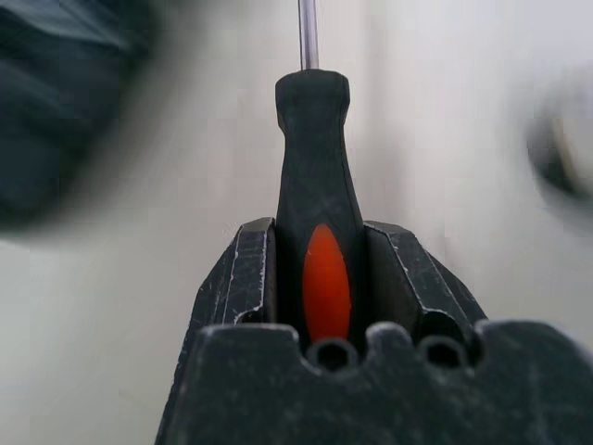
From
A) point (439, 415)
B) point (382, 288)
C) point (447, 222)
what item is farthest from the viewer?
point (447, 222)

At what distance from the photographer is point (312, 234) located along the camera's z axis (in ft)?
0.277

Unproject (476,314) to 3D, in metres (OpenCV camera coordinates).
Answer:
(0.031, 0.016, 0.062)

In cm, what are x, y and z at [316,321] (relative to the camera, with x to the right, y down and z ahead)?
(0.5, 2.1, 7.7)

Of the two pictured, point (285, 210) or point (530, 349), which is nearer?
point (530, 349)

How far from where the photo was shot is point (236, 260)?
72mm

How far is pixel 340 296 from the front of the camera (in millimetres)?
79

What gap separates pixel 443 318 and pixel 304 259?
0.106ft

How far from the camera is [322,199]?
88 mm

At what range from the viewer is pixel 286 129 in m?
0.097

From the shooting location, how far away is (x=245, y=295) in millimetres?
63

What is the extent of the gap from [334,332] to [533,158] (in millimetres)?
133

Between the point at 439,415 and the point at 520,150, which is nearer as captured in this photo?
the point at 439,415

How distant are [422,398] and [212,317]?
0.034m

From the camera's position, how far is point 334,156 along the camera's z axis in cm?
9.2

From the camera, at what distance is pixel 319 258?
82 millimetres
